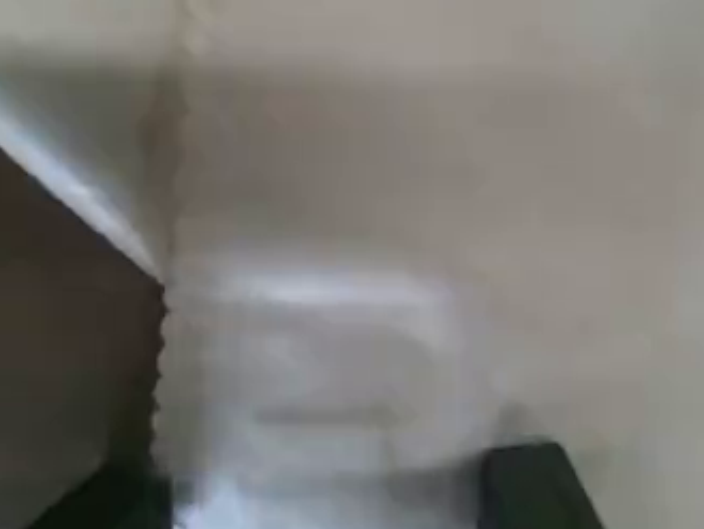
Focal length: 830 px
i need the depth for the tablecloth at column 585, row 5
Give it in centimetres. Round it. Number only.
13
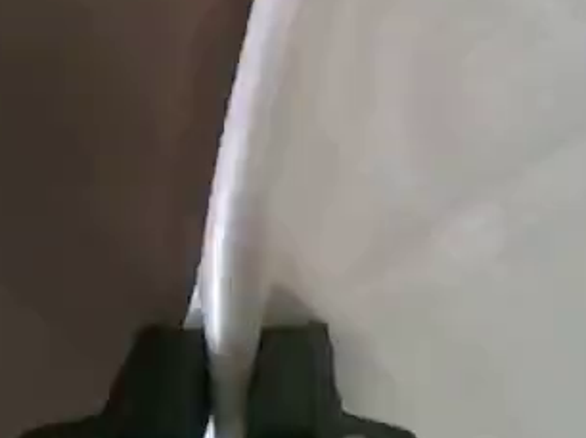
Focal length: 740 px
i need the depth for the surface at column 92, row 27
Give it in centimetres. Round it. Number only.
15
